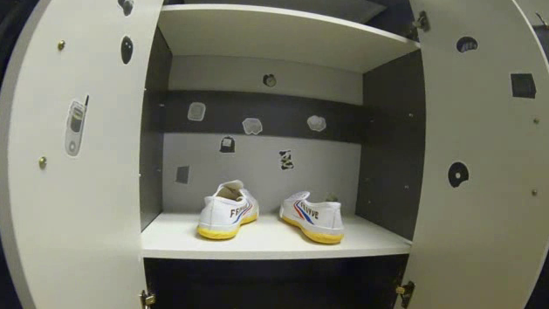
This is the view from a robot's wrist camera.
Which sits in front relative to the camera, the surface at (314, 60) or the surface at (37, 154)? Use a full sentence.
Depth-wise, of the surface at (314, 60) and the surface at (37, 154), the nearer is the surface at (37, 154).
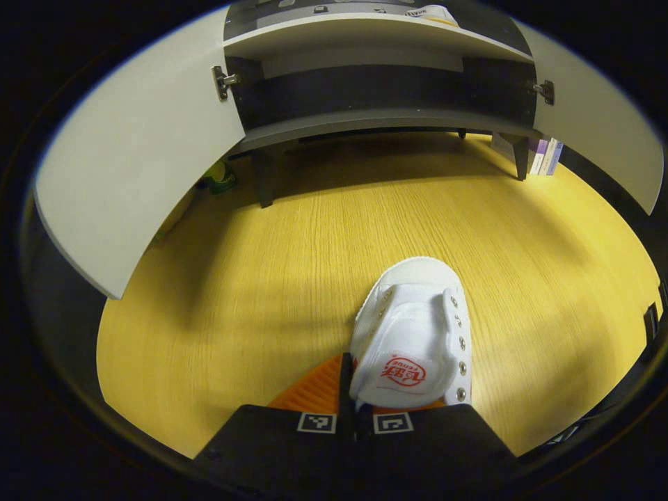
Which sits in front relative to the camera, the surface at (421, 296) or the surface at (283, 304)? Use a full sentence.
Depth-wise, of the surface at (421, 296) and the surface at (283, 304), the nearer is the surface at (421, 296).
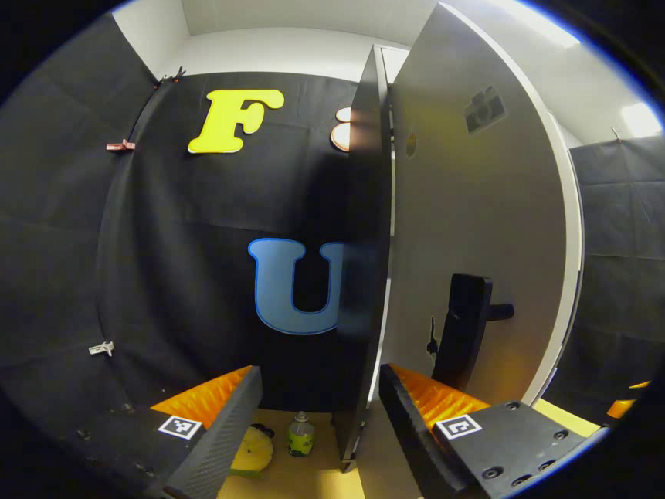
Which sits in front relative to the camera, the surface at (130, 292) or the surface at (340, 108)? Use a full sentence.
Depth-wise, of the surface at (130, 292) and the surface at (340, 108), the nearer is the surface at (130, 292).
